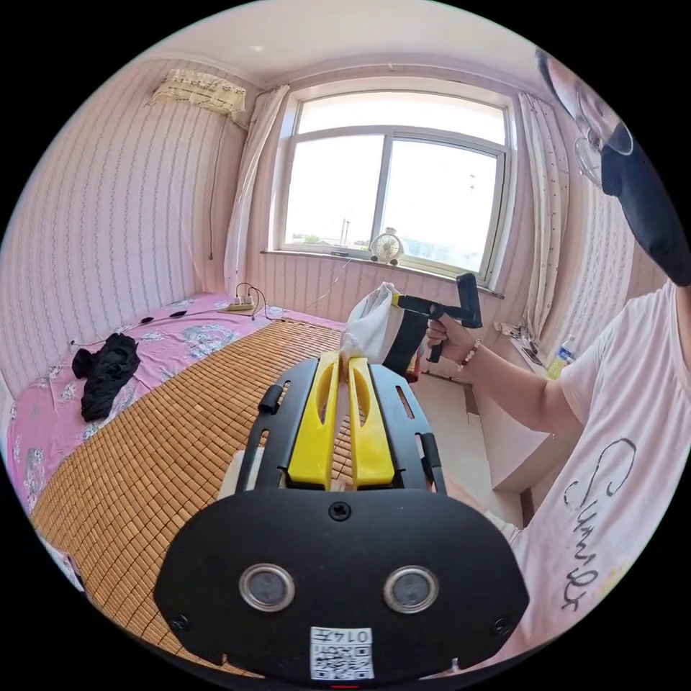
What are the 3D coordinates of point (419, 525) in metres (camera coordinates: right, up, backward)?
(0.019, -0.046, -0.041)

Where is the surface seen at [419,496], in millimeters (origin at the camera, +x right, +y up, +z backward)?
(21, -42, -49)

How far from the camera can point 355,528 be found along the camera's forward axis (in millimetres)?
41

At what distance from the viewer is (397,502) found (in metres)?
0.05

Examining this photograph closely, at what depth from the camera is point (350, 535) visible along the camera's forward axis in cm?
4.0

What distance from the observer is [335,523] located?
4.2 centimetres

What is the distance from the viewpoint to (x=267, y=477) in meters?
0.06

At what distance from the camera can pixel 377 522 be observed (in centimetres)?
4.3

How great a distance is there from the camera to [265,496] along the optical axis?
48mm

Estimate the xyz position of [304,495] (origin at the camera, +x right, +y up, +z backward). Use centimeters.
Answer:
(-1.2, -4.1, -5.0)

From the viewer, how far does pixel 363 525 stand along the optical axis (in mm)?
42

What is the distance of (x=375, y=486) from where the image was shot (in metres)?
0.06
